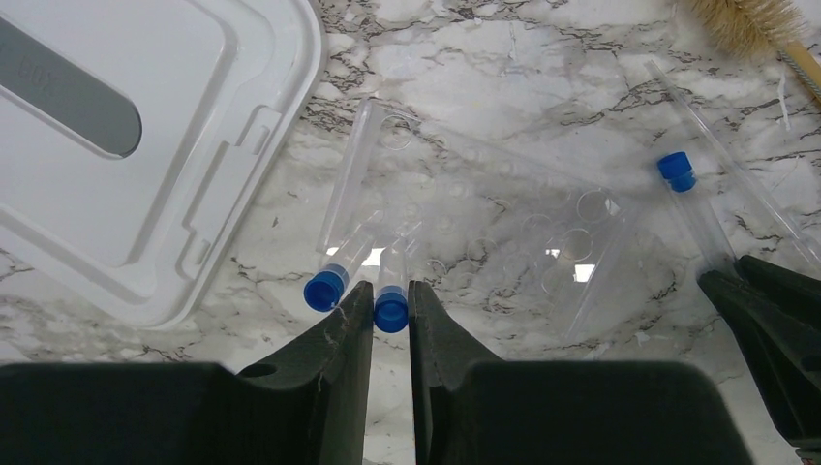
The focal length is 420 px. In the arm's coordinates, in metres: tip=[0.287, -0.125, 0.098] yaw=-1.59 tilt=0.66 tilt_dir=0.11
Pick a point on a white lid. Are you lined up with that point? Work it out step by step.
White lid: pixel (118, 222)
Where the gripper would land if lowered straight down: (393, 290)
Error right in the image ≈ -0.163 m
Error up in the image ≈ 0.009 m
Image right, in the arm's axes = (cos(yaw), sin(yaw)) = (cos(-1.59), sin(-1.59)) = (-0.019, -1.000)
Image up, in the arm's axes = (-sin(yaw), cos(yaw)) = (1.000, -0.019)
Move = error right × image right + error up × image up = -0.163 × (-0.019, -1.000) + 0.009 × (1.000, -0.019) = (0.012, 0.163) m
Target = tip + move = (0.287, -0.125) + (0.012, 0.163) = (0.299, 0.038) m
Distance to move = √(0.012² + 0.163²) = 0.163 m
Lined up (within 0.02 m)? 0.163 ≥ 0.02, so no
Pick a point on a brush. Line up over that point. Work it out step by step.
Brush: pixel (753, 26)
Where the gripper would land if lowered straight down: (393, 290)
Error right in the image ≈ 0.150 m
Error up in the image ≈ 0.102 m
Image right, in the arm's axes = (cos(yaw), sin(yaw)) = (cos(-1.59), sin(-1.59)) = (-0.019, -1.000)
Image up, in the arm's axes = (-sin(yaw), cos(yaw)) = (1.000, -0.019)
Move = error right × image right + error up × image up = 0.150 × (-0.019, -1.000) + 0.102 × (1.000, -0.019) = (0.099, -0.152) m
Target = tip + move = (0.287, -0.125) + (0.099, -0.152) = (0.386, -0.277) m
Distance to move = √(0.099² + (-0.152)²) = 0.181 m
Already lined up (within 0.02 m)? 0.181 ≥ 0.02, so no
